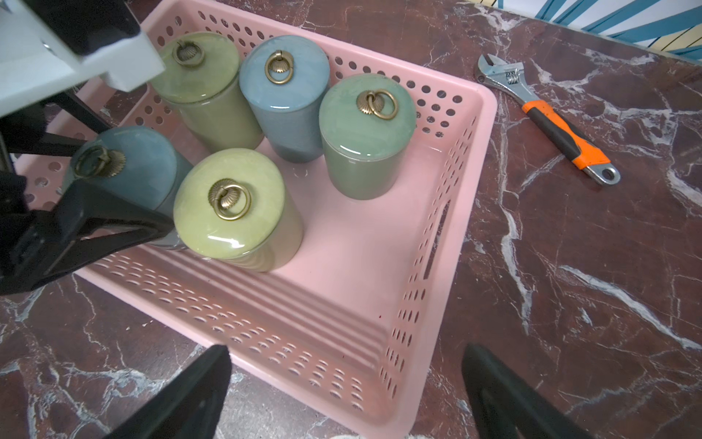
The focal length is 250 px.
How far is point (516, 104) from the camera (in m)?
0.308
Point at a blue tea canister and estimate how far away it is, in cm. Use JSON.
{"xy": [148, 160], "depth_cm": 18.2}
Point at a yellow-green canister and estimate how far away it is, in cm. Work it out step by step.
Location: (227, 213)
Endpoints: (226, 261), (258, 152)
Size in the image = sqrt((258 - 226)**2 + (261 - 152)**2) = 114 px
True size ~ 7.7 cm
Distance = focal length * true size / size in the image = 250 * 7.7 / 114 = 16.9 cm
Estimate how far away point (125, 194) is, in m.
0.174
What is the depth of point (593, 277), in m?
0.242
